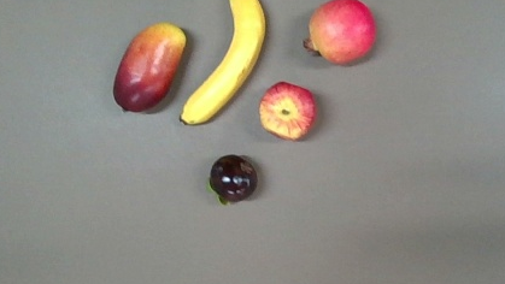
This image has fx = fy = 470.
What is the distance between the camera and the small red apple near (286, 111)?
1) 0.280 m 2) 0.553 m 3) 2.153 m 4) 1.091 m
2
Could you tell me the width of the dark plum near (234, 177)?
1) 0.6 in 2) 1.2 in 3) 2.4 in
3
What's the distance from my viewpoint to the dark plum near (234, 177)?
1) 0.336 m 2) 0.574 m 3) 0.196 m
2
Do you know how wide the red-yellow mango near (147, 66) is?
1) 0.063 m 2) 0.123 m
1
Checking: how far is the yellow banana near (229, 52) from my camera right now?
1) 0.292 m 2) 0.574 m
2
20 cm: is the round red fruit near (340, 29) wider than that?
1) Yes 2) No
2
